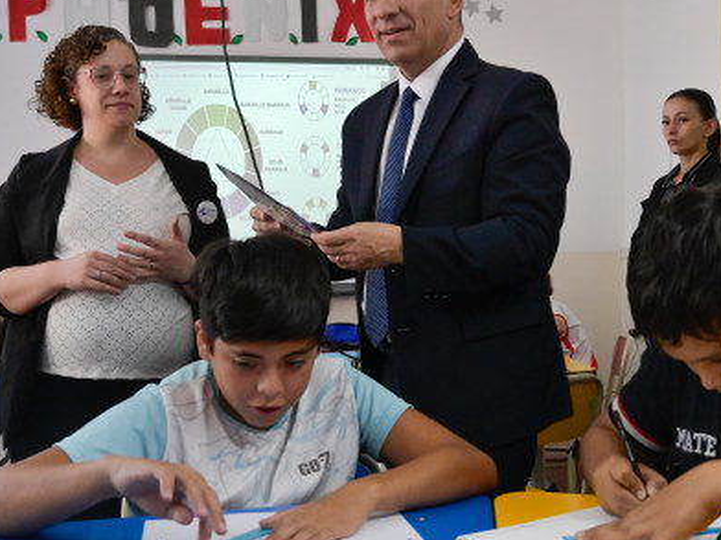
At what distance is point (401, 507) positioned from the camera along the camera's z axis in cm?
143

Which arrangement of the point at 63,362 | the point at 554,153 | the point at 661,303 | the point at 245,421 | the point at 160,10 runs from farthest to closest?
1. the point at 160,10
2. the point at 63,362
3. the point at 554,153
4. the point at 245,421
5. the point at 661,303

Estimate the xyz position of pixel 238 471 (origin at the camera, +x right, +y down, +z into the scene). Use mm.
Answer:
(-181, 298, 1572)

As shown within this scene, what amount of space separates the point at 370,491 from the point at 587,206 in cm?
451

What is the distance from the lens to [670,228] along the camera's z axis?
1.33m

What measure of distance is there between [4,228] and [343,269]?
905 mm

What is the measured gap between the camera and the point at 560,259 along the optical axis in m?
5.67

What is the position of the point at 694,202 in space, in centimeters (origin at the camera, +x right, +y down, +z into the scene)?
(43, -9, 136)

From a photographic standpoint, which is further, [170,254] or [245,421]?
[170,254]

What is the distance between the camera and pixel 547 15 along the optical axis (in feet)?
18.4

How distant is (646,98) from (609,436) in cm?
389

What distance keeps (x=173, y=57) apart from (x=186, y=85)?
0.50ft

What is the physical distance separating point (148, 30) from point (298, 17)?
768mm

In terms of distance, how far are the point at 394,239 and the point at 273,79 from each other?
380 cm

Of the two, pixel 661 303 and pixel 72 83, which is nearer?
pixel 661 303

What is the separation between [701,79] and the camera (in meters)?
4.30

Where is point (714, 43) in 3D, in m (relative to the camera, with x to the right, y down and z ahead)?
(1.38, -0.88, 4.13)

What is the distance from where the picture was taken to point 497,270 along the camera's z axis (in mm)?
1785

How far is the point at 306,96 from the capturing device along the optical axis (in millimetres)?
5432

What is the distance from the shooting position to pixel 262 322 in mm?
1514

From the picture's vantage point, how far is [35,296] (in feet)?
7.35

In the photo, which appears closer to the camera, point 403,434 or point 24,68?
point 403,434

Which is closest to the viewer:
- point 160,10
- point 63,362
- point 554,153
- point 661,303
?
point 661,303
